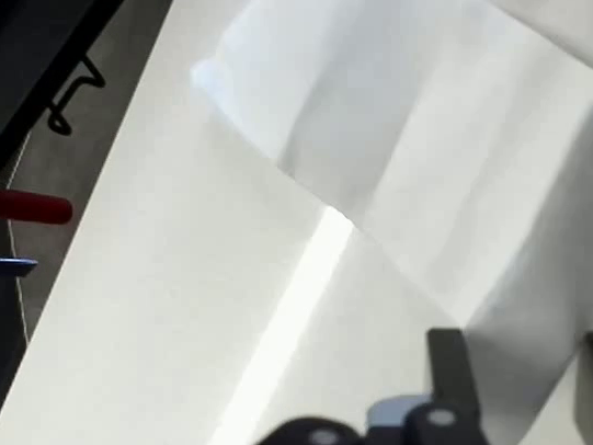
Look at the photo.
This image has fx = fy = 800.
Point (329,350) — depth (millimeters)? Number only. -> 266
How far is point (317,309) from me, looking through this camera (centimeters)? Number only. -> 27.0
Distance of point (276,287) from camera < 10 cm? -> no
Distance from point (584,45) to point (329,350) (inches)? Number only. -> 4.9
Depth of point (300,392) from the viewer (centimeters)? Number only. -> 27.0
